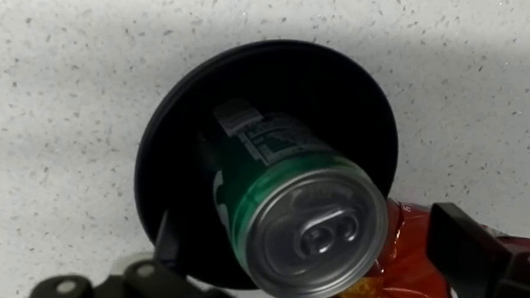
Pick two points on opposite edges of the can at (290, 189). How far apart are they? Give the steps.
True size ≈ 5.1 cm
Opposite edges: (237, 259), (325, 144)
Size in the image = √((325 − 237)² + (259 − 144)²) = 145 px
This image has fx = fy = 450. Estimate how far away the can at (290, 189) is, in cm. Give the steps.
Depth = focal length × true size ÷ size in the image = 450 × 5.1 ÷ 145 = 15.8 cm
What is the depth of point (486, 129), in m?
0.291
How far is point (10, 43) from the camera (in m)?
0.213
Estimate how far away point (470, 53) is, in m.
0.264
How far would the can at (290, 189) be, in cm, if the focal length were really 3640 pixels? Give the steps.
Depth = focal length × true size ÷ size in the image = 3640 × 5.1 ÷ 145 = 128.0 cm
